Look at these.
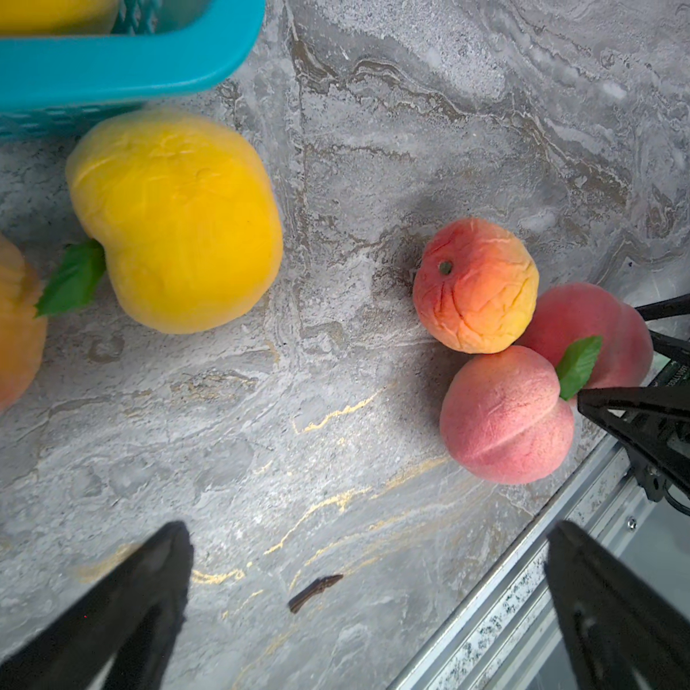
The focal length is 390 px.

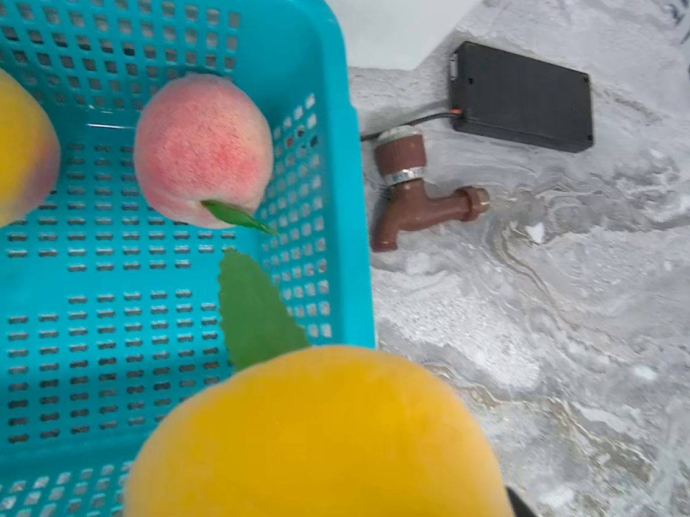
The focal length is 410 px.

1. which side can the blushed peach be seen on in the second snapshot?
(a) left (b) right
a
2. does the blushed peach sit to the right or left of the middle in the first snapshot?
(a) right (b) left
a
